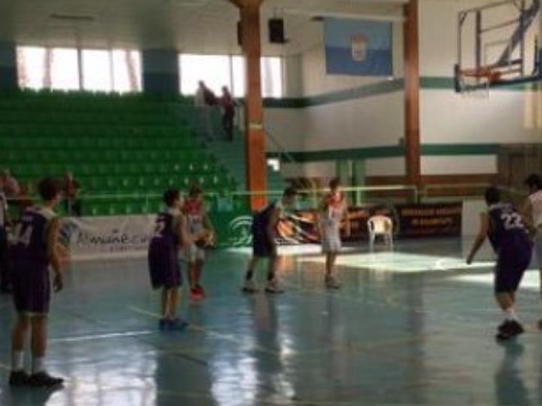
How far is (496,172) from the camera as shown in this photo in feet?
106

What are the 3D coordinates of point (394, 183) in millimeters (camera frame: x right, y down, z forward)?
(4121, -660, 32897)

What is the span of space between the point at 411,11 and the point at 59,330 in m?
20.5

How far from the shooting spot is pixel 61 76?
39360 mm

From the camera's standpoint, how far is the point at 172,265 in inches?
468

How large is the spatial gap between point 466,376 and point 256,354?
2.45 metres

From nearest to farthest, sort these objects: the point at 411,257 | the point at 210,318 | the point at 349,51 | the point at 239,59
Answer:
the point at 210,318, the point at 411,257, the point at 349,51, the point at 239,59

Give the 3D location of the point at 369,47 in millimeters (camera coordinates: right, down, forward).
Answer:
(2729, -4272, 27501)

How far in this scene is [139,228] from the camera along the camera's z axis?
24.8m

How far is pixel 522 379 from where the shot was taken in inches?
329

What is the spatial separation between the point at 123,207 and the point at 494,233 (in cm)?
1818

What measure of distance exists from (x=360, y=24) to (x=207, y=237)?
13823 mm

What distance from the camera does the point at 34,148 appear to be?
3033 centimetres

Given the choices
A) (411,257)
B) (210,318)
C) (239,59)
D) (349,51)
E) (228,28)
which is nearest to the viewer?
(210,318)

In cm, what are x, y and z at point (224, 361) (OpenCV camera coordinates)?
(-46, 158, 976)

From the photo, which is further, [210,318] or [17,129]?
[17,129]

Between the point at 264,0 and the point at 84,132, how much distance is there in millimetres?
8068

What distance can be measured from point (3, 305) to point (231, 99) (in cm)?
2164

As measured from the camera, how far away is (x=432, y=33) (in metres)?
31.3

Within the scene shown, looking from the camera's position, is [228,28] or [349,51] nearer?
[349,51]

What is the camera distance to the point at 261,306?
13964 mm

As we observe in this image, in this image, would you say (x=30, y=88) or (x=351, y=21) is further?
(x=30, y=88)

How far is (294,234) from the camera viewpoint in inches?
1049
